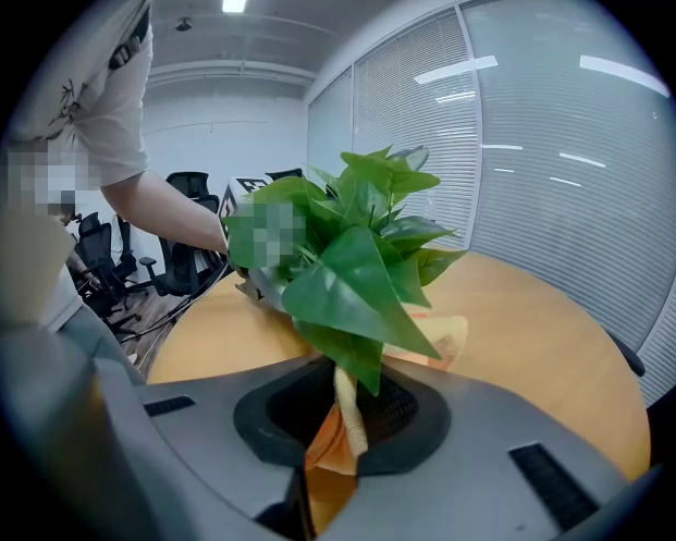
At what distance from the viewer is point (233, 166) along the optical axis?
1848 millimetres

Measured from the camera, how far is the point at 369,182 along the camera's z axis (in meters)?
0.12

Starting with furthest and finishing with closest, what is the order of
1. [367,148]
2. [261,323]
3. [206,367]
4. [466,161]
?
[367,148] → [466,161] → [261,323] → [206,367]

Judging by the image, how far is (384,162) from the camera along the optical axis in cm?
11.6

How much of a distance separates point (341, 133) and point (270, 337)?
1902mm

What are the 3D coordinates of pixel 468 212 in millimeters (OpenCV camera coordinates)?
(670, -300, 683)

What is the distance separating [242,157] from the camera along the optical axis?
1.85 m

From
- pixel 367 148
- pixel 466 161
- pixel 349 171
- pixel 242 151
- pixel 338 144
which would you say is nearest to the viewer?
pixel 349 171

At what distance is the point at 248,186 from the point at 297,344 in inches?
8.07

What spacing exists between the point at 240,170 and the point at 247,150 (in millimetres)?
299

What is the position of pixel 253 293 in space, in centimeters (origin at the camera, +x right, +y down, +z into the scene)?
(-11.5, 3.1, 21.0)

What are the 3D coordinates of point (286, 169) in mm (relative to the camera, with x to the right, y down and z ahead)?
(-742, -1446, 2101)

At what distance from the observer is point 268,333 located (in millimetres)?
216

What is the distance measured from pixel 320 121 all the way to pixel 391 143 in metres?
1.32

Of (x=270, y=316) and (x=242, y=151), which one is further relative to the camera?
(x=242, y=151)

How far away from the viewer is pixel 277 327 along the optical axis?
228 mm

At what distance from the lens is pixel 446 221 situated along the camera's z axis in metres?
0.80

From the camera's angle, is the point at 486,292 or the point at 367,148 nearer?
the point at 486,292

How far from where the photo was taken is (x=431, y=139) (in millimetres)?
731

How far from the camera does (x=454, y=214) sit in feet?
2.48

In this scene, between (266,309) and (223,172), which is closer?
(266,309)

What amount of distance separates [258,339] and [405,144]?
127.7 centimetres

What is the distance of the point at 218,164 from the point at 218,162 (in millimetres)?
31
